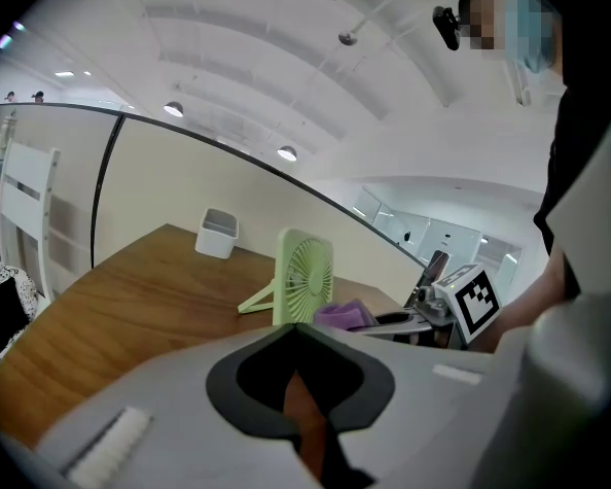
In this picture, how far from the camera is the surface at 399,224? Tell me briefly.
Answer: 13.0 ft, roughly.
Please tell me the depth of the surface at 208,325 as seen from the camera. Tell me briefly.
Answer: About 0.5 ft from the camera.
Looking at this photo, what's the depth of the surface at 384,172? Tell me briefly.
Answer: Somewhere near 8.4 ft.
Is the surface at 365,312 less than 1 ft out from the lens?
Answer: Yes.
